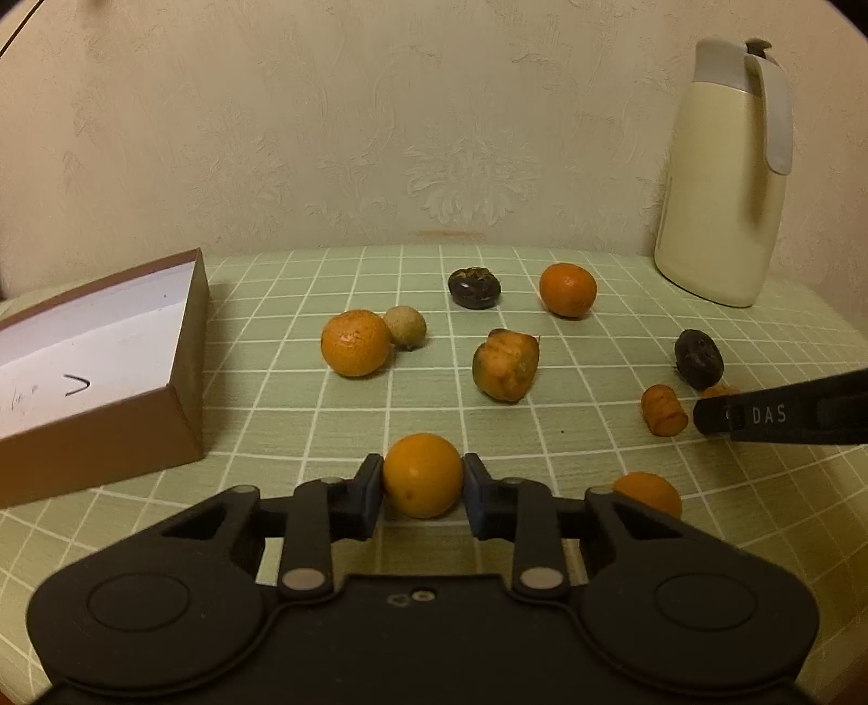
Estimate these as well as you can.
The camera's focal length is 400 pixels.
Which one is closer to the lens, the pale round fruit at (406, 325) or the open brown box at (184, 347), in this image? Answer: That would be the open brown box.
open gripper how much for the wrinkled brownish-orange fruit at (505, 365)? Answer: Close to 0.035 m.
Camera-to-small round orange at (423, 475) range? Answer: Estimated at 0.136 m.
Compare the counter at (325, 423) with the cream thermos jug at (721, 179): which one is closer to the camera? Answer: The counter, by the look of it.
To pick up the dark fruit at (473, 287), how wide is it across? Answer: Somewhere near 0.039 m.
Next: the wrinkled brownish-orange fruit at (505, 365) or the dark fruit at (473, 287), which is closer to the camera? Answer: The wrinkled brownish-orange fruit, by the look of it.
